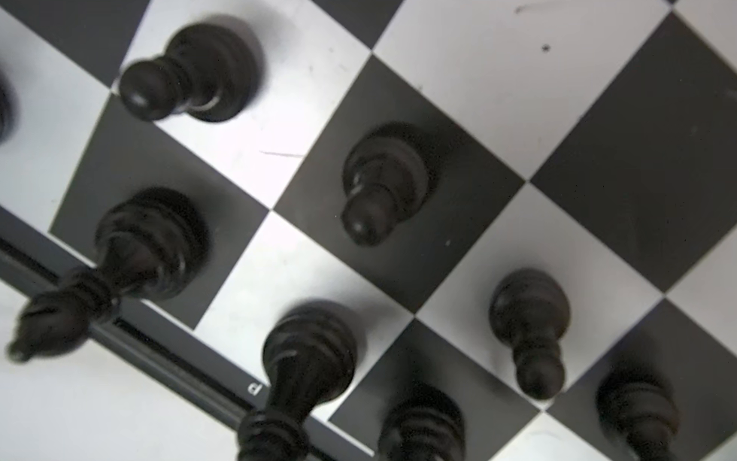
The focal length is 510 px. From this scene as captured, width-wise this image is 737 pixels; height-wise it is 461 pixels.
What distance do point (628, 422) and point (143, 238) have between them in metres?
0.100

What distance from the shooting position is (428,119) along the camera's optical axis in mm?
91

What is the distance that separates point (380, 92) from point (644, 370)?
76 mm

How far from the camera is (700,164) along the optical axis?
0.274 ft

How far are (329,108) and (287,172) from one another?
1.5cm

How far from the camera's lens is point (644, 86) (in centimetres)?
8.1

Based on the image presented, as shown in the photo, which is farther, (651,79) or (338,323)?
(338,323)

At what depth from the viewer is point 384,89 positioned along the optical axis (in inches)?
3.55

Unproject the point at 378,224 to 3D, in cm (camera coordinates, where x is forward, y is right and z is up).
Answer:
(7.5, 0.2, 0.1)

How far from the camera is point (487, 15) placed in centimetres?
8.2

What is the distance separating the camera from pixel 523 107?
3.40 inches

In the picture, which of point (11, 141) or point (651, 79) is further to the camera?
point (11, 141)

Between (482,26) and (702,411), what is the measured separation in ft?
0.291

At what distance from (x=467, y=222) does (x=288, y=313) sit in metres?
0.043

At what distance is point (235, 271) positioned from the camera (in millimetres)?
111

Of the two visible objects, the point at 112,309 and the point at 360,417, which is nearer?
the point at 112,309

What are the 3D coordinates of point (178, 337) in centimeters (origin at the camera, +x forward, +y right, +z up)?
(12.0, -4.2, -2.2)

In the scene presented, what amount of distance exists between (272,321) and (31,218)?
0.054 metres

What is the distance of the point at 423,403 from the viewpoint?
0.369ft

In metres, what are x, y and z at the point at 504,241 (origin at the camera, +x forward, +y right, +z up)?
(0.096, 0.027, -0.002)

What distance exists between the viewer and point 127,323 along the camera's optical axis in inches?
4.80
